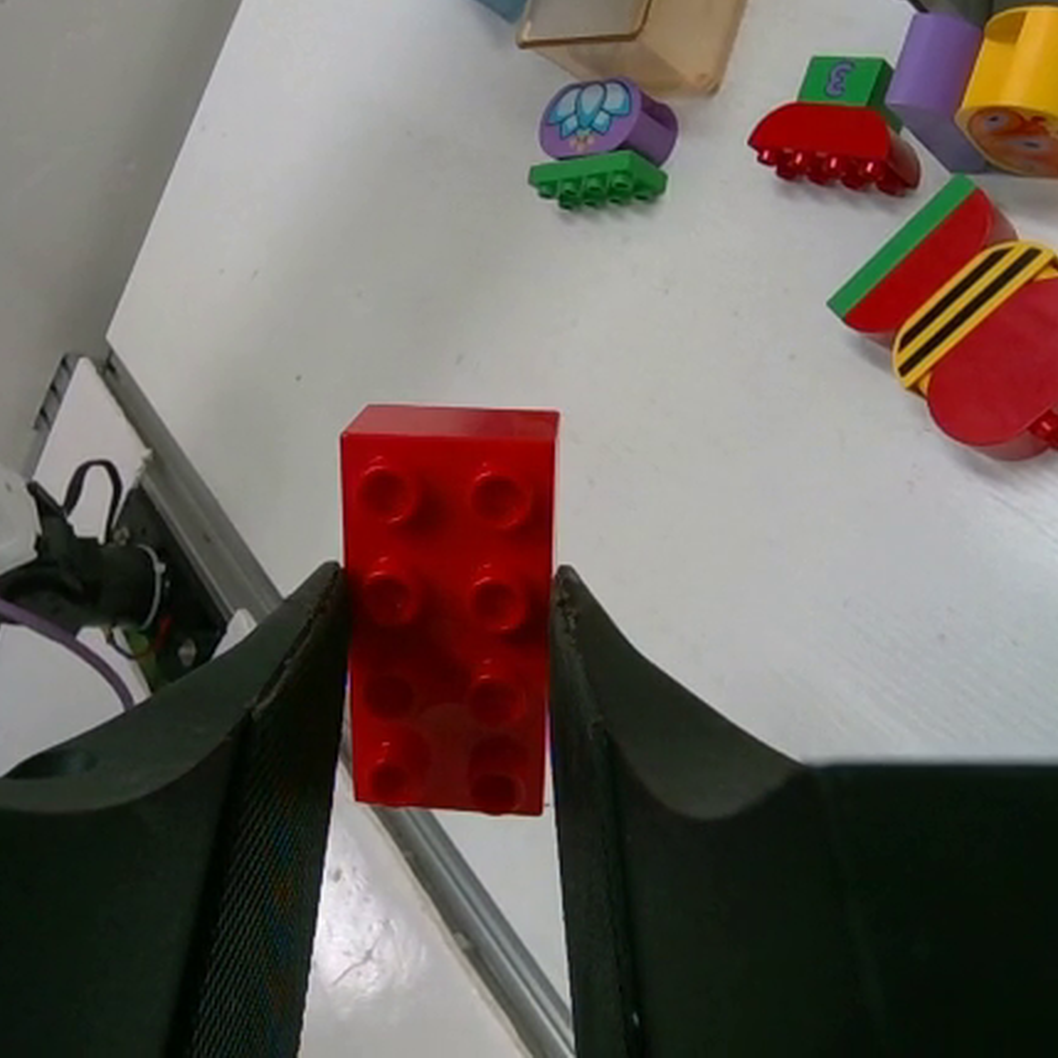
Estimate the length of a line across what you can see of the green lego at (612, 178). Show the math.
True span ≈ 6.8 cm
Opposite edges: (532, 186), (664, 173)
Apparent span = √((664 - 532)² + (186 - 173)²) = 133 px
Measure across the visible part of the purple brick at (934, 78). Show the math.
True span ≈ 5.0 cm
Opposite edges: (933, 13), (936, 156)
Apparent span = √((936 - 933)² + (156 - 13)²) = 143 px
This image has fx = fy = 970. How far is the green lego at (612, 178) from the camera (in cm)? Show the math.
Distance = focal length × true span / apparent span = 970 × 6.8 / 133 = 49.6 cm
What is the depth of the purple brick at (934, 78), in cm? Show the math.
Distance = focal length × true span / apparent span = 970 × 5.0 / 143 = 33.9 cm
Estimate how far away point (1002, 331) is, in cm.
32.0
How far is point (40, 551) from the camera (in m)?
0.63
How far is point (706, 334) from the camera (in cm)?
44.0
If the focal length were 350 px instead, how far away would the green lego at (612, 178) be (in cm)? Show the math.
Distance = focal length × true span / apparent span = 350 × 6.8 / 133 = 17.9 cm
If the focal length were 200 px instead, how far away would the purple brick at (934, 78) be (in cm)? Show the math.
Distance = focal length × true span / apparent span = 200 × 5.0 / 143 = 7.0 cm
